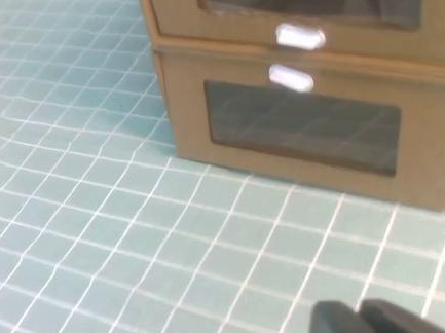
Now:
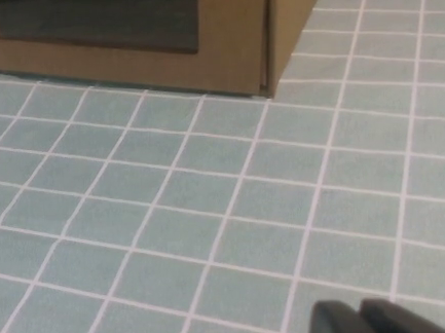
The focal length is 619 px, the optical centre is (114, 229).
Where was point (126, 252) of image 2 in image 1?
out of view
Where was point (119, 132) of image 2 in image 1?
[321, 236]
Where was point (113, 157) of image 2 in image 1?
[317, 263]
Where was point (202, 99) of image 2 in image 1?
[396, 210]
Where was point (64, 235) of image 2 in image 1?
out of view
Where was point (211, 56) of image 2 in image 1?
[406, 180]
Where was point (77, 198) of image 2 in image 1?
[290, 301]
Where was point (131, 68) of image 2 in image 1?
[331, 178]
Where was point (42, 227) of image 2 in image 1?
[264, 326]
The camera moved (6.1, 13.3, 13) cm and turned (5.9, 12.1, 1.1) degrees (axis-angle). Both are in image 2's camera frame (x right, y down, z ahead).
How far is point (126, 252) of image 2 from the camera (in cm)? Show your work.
Match in image 1: out of view, so can't triangulate
Depth by eye ≈ 35.6 cm
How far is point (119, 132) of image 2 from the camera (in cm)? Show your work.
Match in image 1: (321, 236)
Lens distortion: small
Without the rotation = (321, 236) rotated by (-5.9, -12.1, -1.1) degrees = (185, 296)
Disparity in y = 296 - 132 = 164 px
Pixels from centre = 296 - 229 = 67 px
Depth = (focal length × move down - pixels from centre × move ahead) / disparity = (619 × 13.3 - 67 × 13) / 164 = (8232.7 - 871) / 164 = 7361.7 / 164 = 44.9 cm
